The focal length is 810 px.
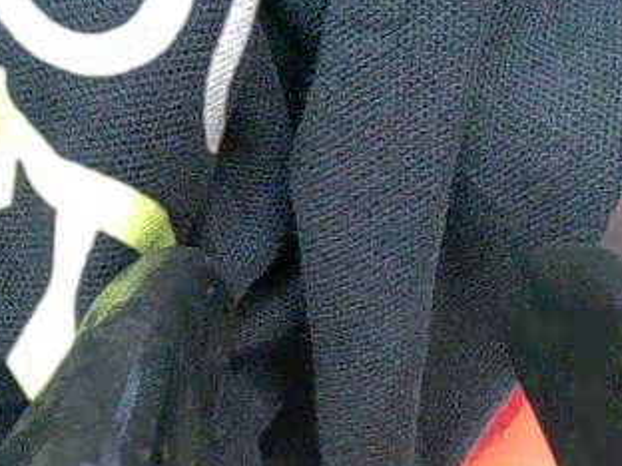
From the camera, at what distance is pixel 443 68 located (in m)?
0.10

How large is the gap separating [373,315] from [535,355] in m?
0.02

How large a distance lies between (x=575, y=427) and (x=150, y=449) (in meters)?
0.05

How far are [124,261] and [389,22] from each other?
44 mm

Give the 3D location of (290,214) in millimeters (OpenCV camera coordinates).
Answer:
(-3, -3, 114)

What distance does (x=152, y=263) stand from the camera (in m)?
0.10

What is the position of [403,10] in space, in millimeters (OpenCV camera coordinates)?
(11, -27, 102)

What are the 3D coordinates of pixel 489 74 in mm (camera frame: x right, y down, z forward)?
(23, -20, 109)

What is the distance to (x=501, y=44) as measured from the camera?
0.11 meters

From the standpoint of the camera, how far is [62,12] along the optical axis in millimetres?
94

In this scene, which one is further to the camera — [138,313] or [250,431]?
[250,431]

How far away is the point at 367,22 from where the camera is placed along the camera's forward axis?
0.10m

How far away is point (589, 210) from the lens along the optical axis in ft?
0.36

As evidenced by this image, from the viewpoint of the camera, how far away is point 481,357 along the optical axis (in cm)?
12.1

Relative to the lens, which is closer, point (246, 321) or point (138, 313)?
point (138, 313)

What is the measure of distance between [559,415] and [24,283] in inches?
2.59

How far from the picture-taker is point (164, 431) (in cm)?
6.5

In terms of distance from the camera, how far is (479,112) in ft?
0.36
